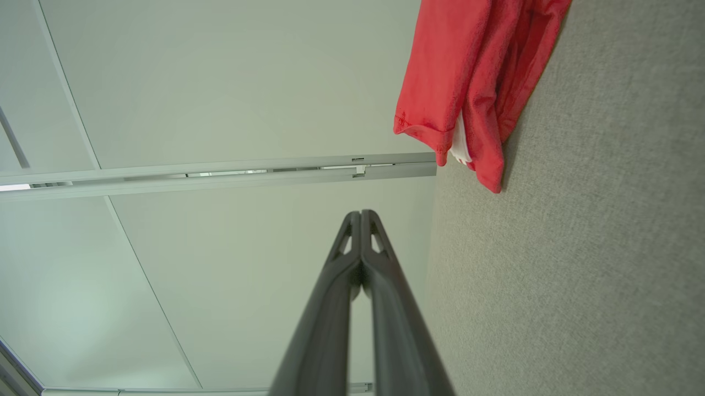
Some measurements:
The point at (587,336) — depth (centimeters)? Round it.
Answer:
14 cm
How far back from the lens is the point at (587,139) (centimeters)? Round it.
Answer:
13 cm
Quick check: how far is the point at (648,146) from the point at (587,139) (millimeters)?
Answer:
26 mm
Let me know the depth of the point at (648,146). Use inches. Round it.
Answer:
4 in
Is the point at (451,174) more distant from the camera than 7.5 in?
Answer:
Yep
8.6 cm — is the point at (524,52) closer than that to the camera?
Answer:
Nope
